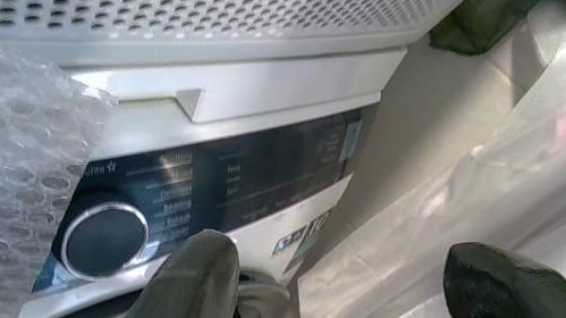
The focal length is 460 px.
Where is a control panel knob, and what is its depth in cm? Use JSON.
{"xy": [101, 236], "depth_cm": 25.1}
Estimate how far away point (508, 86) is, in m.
0.456
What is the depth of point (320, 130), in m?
0.391
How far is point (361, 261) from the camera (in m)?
0.571
